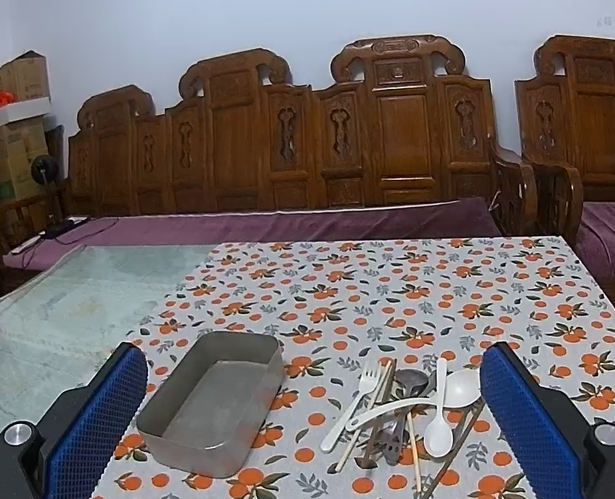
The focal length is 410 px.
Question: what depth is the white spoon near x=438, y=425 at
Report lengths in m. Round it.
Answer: 0.42 m

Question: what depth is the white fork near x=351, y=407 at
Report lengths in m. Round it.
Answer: 0.47 m

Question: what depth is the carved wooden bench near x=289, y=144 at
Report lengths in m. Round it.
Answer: 1.62 m

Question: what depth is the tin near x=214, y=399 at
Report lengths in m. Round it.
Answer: 0.51 m

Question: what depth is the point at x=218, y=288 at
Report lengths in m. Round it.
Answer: 0.81 m

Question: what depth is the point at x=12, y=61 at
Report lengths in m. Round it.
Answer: 1.69 m

